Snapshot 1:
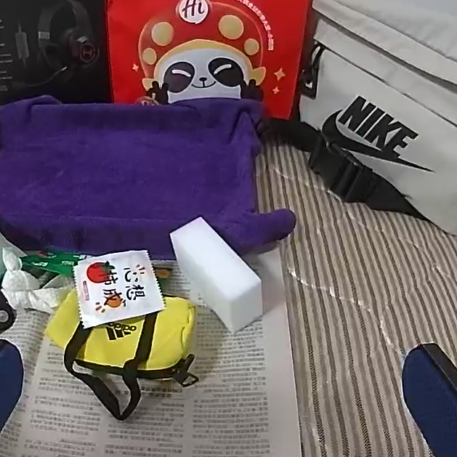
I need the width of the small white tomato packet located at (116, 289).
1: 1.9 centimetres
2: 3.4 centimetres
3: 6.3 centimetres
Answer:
3
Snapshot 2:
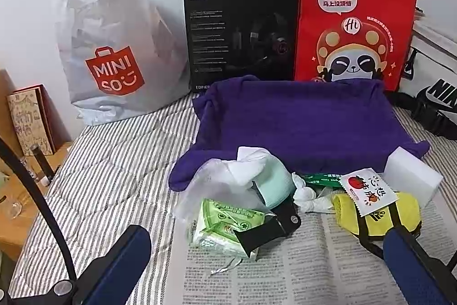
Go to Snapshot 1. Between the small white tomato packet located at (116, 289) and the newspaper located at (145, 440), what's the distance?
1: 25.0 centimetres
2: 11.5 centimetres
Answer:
2
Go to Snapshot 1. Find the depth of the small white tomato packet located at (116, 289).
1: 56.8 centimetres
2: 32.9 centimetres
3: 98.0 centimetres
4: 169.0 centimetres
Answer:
2
